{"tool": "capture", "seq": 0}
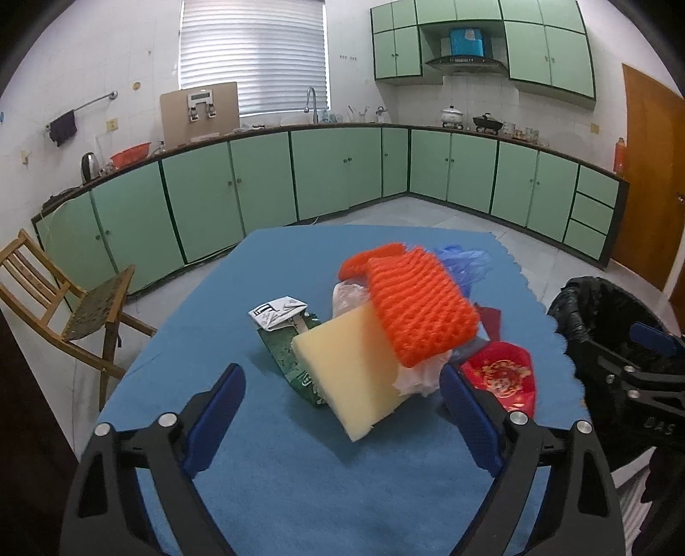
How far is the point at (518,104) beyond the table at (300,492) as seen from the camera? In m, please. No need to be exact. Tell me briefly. I'd say 1.4 m.
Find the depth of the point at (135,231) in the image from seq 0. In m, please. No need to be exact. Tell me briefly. Close to 1.1 m.
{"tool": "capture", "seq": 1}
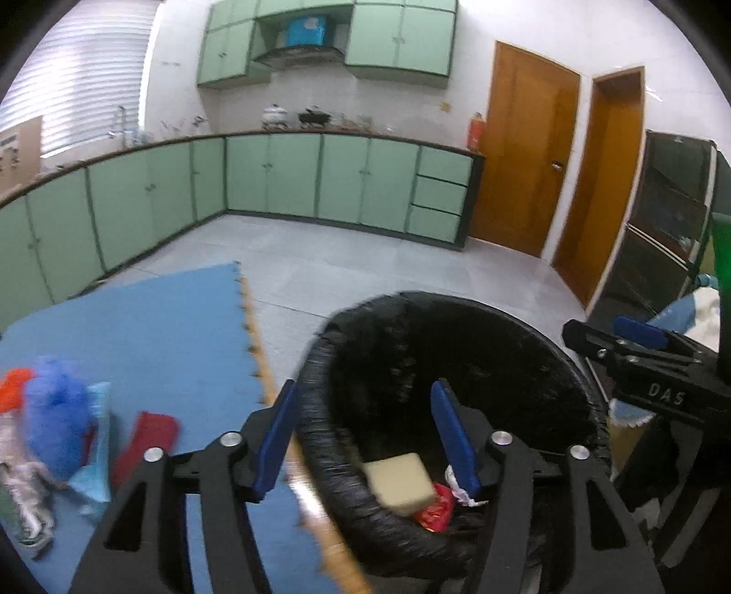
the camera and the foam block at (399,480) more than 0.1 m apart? yep
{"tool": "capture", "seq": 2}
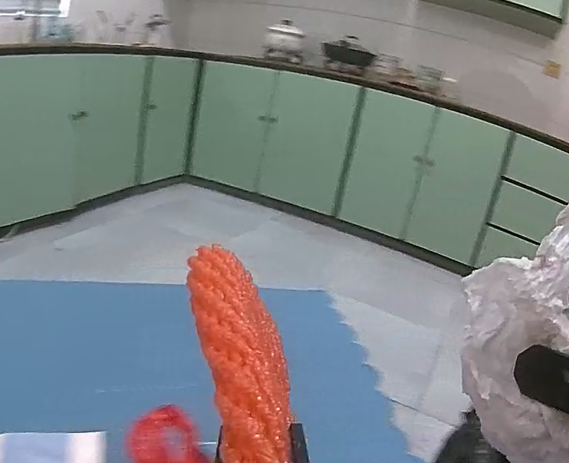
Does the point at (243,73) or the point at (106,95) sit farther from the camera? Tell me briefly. Probably the point at (243,73).
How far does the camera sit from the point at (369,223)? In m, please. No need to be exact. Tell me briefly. The point at (369,223) sits about 2.3 m away.
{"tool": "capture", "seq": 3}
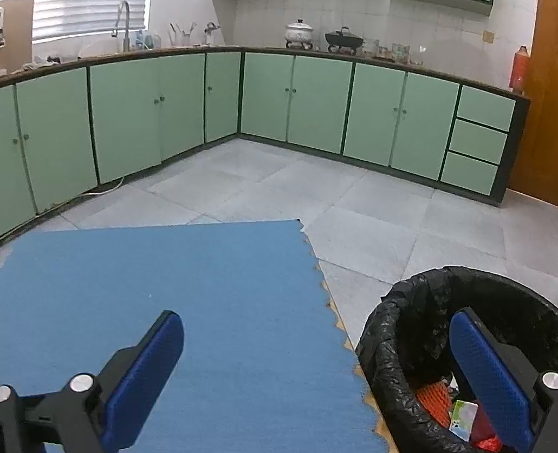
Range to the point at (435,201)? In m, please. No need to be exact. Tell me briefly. Roughly 1.9 m from the viewpoint.
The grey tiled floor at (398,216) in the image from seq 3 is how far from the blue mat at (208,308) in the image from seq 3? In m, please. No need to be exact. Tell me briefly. Around 1.5 m.
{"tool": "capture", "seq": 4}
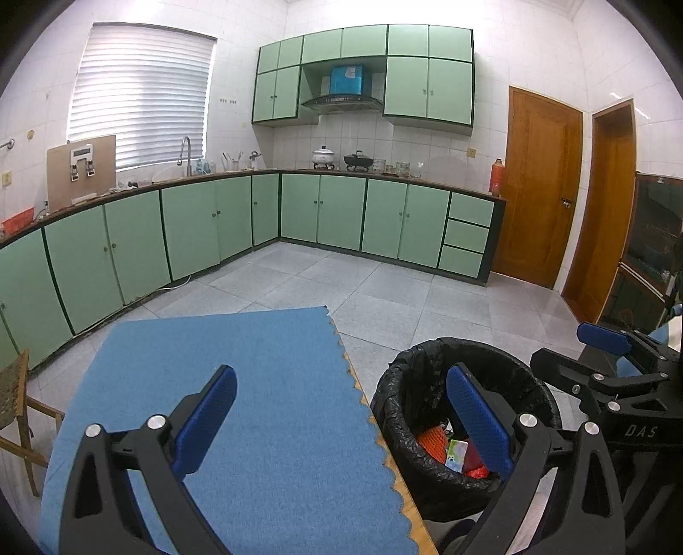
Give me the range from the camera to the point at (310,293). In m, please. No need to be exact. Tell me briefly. 1.8 m.
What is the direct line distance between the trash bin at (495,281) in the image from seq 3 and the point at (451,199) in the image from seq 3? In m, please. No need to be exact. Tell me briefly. roughly 1.7 m
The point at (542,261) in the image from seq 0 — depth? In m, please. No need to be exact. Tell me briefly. The camera is 1.4 m from the point at (542,261) in the image from seq 0.
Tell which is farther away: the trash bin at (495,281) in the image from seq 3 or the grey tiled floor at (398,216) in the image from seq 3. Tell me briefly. The grey tiled floor is the farther one.
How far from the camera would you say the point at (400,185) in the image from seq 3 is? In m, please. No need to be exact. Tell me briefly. 2.1 m or so.
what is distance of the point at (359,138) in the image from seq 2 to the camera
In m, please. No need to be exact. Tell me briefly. About 2.2 m from the camera.
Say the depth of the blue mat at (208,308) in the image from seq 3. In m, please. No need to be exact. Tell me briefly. Estimated at 0.4 m.
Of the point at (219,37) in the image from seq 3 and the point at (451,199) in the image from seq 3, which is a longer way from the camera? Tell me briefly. I think the point at (219,37) in the image from seq 3.
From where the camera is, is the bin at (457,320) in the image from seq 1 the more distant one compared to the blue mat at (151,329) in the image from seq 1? yep
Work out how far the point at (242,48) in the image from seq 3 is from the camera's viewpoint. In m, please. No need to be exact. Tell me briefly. Somewhere near 2.3 m.
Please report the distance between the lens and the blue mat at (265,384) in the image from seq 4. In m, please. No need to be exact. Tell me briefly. The depth is 0.4 m.
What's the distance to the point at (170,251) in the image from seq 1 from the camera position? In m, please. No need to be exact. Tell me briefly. Close to 1.6 m.
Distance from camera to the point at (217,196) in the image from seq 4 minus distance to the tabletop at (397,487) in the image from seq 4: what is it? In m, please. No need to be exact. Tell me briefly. Roughly 1.5 m.
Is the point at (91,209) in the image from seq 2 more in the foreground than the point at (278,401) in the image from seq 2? nope
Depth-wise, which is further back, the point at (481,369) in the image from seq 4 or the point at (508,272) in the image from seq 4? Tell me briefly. The point at (508,272) in the image from seq 4 is more distant.
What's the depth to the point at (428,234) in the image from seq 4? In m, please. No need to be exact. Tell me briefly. The depth is 2.1 m.
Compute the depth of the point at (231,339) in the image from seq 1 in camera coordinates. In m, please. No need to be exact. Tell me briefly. The camera is 0.3 m from the point at (231,339) in the image from seq 1.
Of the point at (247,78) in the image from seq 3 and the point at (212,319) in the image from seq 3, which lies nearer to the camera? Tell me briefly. Should be the point at (212,319) in the image from seq 3.
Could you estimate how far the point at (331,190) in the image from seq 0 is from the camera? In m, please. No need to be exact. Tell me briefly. About 2.0 m from the camera.
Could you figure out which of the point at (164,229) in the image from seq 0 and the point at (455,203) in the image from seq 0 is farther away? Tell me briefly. I think the point at (455,203) in the image from seq 0.
